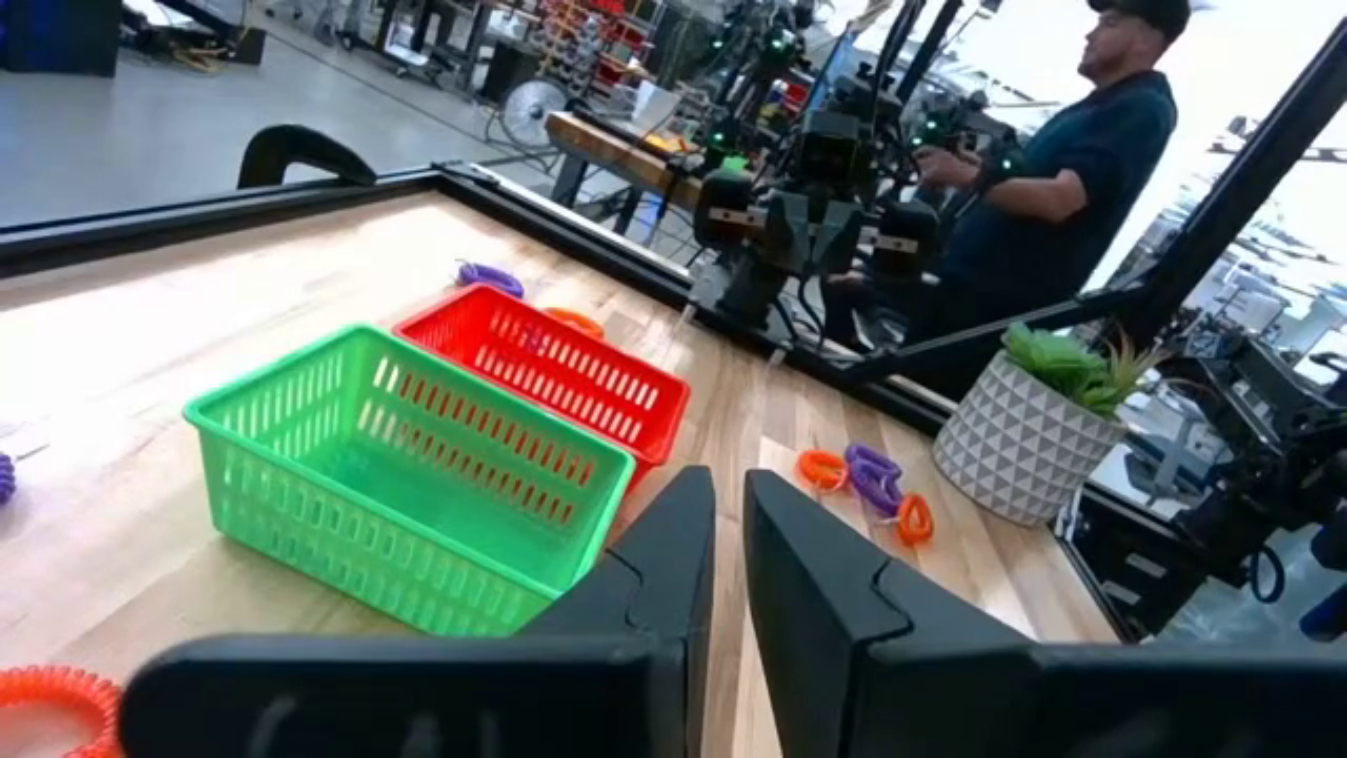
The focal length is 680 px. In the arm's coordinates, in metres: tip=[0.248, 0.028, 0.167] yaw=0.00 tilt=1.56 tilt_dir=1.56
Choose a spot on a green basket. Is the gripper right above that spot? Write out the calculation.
Green basket: pixel (400, 481)
Going straight down, the gripper lands: below the image
Offset right in the image ≈ -0.089 m
Offset up in the image ≈ 0.191 m
Image right, in the arm's axes = (cos(yaw), sin(yaw)) = (cos(0.00), sin(0.00)) = (1.000, 0.000)
Image up, in the arm's axes = (-sin(yaw), cos(yaw)) = (0.000, 1.000)
Move = offset right * image right + offset up * image up = -0.089 * (1.000, 0.000) + 0.191 * (0.000, 1.000) = (-0.089, 0.191) m
Target = tip + move = (0.248, 0.028) + (-0.089, 0.191) = (0.159, 0.219) m
Distance to move = sqrt((-0.089)^2 + 0.191^2) = 0.211 m
Lined up (within 0.02 m)? 0.211 >= 0.02, so no
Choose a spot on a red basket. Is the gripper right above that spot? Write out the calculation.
Red basket: pixel (600, 388)
Going straight down, the gripper lands: below the image
Offset right in the image ≈ -0.014 m
Offset up in the image ≈ 0.315 m
Image right, in the arm's axes = (cos(yaw), sin(yaw)) = (cos(0.00), sin(0.00)) = (1.000, 0.000)
Image up, in the arm's axes = (-sin(yaw), cos(yaw)) = (0.000, 1.000)
Move = offset right * image right + offset up * image up = -0.014 * (1.000, 0.000) + 0.315 * (0.000, 1.000) = (-0.014, 0.315) m
Target = tip + move = (0.248, 0.028) + (-0.014, 0.315) = (0.234, 0.343) m
Distance to move = sqrt((-0.014)^2 + 0.315^2) = 0.315 m
Lined up (within 0.02 m)? 0.315 >= 0.02, so no
